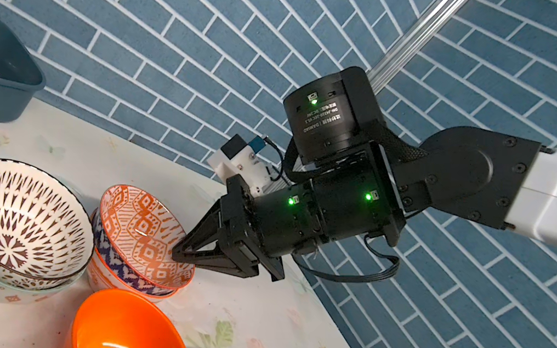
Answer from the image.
[INFO] point 353,149 depth value: 30.9 centimetres
[INFO] point 354,287 depth value: 83.8 centimetres
[INFO] farther from camera (point 79,126 vs point 467,142): point 79,126
[INFO] depth to point 314,223: 31.2 centimetres
[INFO] point 208,96 depth: 73.5 centimetres
